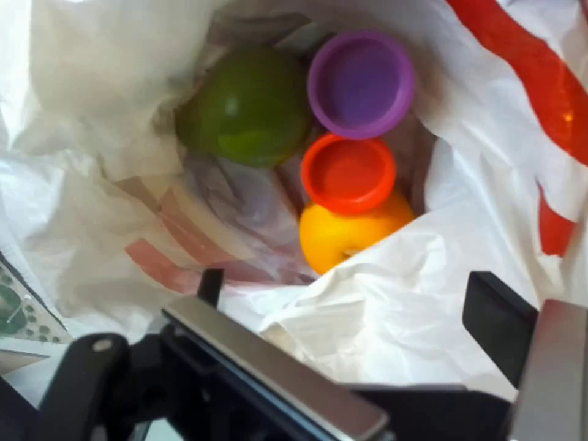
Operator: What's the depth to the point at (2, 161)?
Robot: 24.6 centimeters
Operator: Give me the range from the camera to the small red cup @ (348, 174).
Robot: 25.5 centimeters
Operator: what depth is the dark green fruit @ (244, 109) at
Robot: 22.5 centimeters
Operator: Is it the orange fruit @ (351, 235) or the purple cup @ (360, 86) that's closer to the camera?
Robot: the purple cup
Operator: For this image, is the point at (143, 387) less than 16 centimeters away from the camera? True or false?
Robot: true
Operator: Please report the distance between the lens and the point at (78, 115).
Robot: 20.0 centimeters
